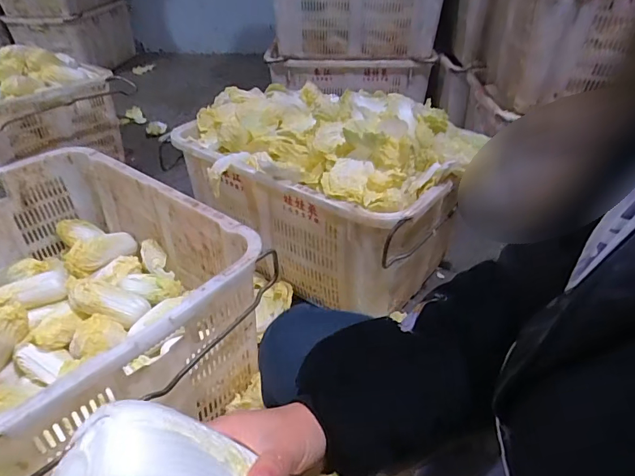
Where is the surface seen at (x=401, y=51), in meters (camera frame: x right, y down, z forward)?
(0.301, -0.667, 1.571)

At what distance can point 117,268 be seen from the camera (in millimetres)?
977

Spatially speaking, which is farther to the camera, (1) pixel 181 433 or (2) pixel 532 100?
(2) pixel 532 100

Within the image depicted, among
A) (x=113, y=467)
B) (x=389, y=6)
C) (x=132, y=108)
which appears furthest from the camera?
(x=132, y=108)

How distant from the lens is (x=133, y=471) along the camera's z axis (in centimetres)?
20.2

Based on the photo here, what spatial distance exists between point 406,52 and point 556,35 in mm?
645

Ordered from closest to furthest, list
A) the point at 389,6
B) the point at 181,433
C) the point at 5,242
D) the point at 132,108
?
the point at 181,433 → the point at 5,242 → the point at 389,6 → the point at 132,108

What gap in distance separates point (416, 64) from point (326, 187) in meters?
0.958

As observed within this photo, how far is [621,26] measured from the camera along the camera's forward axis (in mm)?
940

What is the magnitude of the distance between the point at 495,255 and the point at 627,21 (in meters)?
0.626

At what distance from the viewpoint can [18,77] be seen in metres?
1.339

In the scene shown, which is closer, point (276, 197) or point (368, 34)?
point (276, 197)

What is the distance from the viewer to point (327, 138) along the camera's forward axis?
901mm

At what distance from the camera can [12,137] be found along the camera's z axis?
1.325 meters

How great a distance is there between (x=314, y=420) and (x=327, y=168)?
2.158ft

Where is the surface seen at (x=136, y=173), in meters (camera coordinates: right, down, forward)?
(-0.379, -0.134, 0.919)

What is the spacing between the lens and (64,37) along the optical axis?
2.180 m

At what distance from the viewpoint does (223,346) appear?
74.7 cm

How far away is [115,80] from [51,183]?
642 millimetres

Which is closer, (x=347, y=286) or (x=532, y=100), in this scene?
(x=347, y=286)

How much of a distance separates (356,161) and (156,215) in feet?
1.438

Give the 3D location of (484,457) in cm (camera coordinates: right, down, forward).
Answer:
(13.3, 17.5, 35.0)

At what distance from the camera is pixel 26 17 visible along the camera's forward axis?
83.83 inches
